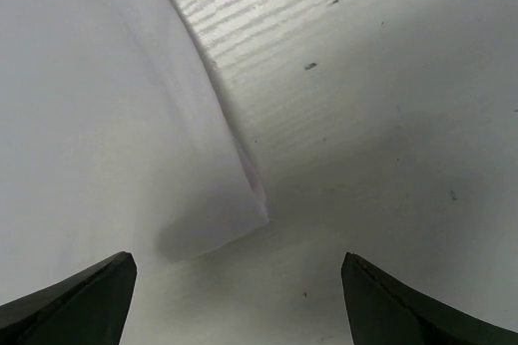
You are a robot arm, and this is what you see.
Need the left-right offset of the white cloth near (235, 208) wrt the fingertips. Use inches.
left 0.1 inches
How far is the white cloth near (235, 208) from me, looking through this camera in inches?
6.6 inches
